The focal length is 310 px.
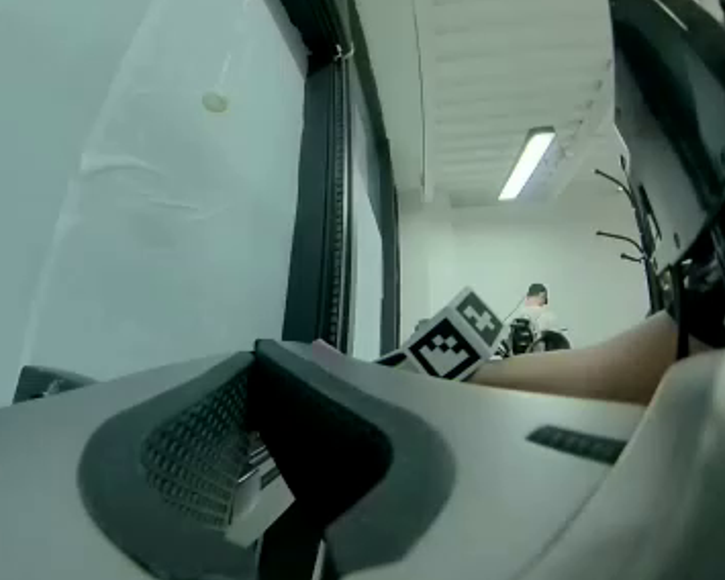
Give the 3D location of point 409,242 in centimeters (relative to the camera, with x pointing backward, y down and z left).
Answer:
(-344.4, -50.1, -51.4)

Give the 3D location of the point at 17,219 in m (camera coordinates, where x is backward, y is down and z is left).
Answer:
(-0.095, -0.025, 0.180)

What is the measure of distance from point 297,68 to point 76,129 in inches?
22.76

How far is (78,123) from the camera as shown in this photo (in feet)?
0.39

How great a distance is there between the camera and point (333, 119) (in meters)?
0.59

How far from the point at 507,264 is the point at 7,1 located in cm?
418.6

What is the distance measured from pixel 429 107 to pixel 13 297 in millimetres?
2574

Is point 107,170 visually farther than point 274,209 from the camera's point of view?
No

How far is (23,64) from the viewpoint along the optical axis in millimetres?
70

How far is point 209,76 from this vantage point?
0.26m

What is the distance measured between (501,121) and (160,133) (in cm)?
332.4

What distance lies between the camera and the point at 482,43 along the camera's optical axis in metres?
1.87

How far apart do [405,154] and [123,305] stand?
9.643 feet

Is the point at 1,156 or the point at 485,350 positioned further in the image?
the point at 485,350

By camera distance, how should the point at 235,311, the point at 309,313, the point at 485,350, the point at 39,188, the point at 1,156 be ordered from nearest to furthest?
the point at 1,156 < the point at 39,188 < the point at 485,350 < the point at 235,311 < the point at 309,313

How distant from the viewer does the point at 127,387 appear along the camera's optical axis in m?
0.07

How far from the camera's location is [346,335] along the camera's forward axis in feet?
1.83

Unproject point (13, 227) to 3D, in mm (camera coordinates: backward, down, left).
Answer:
(-93, -20, 181)

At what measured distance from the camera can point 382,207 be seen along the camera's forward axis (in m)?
2.50

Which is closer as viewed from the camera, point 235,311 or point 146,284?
point 146,284

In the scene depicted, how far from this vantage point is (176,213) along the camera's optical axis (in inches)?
9.10

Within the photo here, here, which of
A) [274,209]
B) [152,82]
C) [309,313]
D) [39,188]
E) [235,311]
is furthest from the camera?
[309,313]

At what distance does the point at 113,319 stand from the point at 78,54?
0.645 feet
